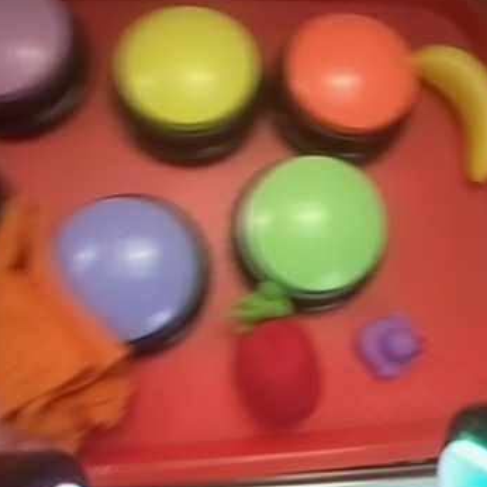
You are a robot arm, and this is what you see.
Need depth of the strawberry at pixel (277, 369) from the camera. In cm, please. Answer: The camera is 22.1 cm from the strawberry at pixel (277, 369).
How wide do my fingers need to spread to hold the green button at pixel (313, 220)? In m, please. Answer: It's about 0.077 m across.
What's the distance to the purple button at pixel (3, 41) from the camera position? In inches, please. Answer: Roughly 9.1 in from the viewpoint.
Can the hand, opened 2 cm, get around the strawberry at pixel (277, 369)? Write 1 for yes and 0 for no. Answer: 0
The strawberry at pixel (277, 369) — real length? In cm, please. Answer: I'd guess 6.8 cm.
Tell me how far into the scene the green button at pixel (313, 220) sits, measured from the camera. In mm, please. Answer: 236 mm, roughly.
